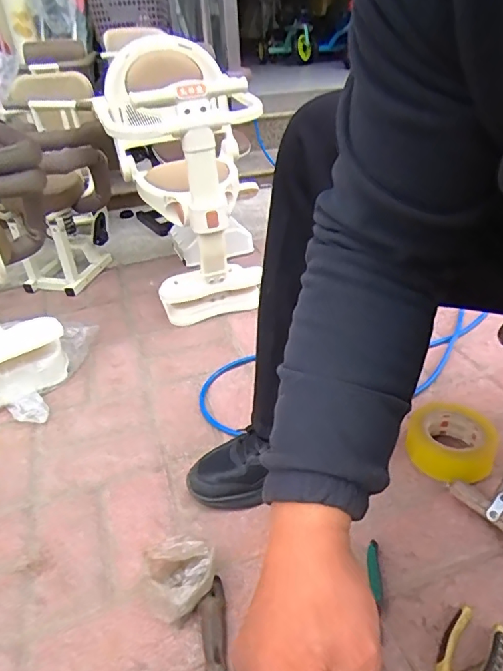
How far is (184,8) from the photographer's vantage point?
2137 millimetres

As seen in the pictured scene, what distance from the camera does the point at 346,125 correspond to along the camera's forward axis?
332 millimetres

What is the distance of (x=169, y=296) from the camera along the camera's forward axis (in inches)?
42.37

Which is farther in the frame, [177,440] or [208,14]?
[208,14]

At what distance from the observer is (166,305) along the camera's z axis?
1.064m

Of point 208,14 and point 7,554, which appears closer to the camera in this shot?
point 7,554

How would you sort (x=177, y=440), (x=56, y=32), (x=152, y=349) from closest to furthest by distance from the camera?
(x=177, y=440) < (x=152, y=349) < (x=56, y=32)

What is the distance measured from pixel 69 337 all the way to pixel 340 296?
0.787m

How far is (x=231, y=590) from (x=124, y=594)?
13.3 cm

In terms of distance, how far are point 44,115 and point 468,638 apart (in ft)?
3.959

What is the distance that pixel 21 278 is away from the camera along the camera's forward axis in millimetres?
1258

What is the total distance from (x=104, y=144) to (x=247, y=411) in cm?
73.1

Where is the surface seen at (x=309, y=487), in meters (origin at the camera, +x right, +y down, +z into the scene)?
(0.036, 0.096, 0.308)

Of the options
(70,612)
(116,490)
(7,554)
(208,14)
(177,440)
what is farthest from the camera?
(208,14)

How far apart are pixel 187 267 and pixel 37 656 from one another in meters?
0.949

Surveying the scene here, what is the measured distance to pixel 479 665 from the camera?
52.4 centimetres

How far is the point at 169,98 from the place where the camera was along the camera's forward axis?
0.804 metres

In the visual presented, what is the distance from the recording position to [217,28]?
1.539 m

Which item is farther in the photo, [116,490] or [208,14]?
[208,14]

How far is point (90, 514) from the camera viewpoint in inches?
27.98

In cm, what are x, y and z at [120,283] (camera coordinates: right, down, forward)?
(-35.2, -14.0, 130.8)

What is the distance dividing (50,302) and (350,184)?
3.396 ft

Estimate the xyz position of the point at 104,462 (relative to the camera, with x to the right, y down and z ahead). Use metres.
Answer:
(-0.238, 0.205, 0.790)
